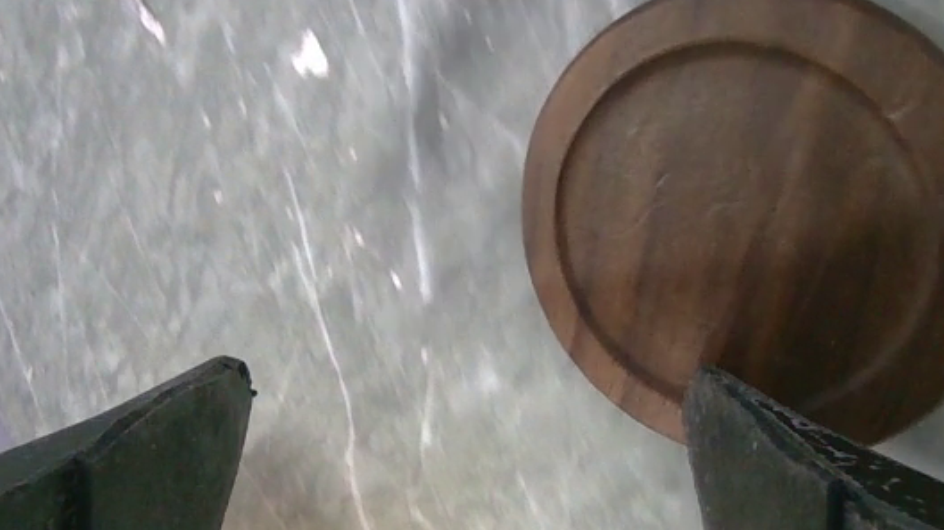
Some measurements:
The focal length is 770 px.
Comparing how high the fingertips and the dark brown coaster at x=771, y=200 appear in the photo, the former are lower.
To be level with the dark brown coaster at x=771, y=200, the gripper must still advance 2 cm.
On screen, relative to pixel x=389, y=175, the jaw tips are lower.
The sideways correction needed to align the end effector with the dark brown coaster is 6 cm to the right.
